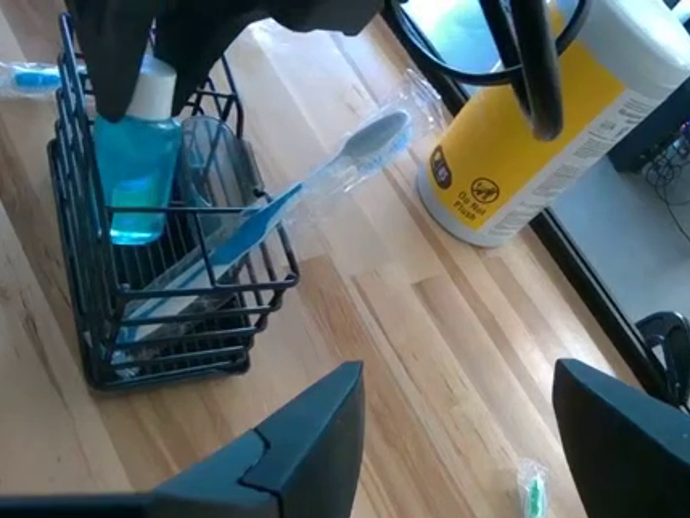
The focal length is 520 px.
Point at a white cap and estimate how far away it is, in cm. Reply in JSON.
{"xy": [148, 106], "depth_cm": 21.8}
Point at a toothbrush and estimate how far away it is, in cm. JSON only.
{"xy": [381, 139], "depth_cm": 22.0}
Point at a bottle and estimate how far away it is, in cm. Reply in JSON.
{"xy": [135, 142], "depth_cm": 22.5}
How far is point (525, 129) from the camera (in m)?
0.370
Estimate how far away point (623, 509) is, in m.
0.078
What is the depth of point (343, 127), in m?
0.448
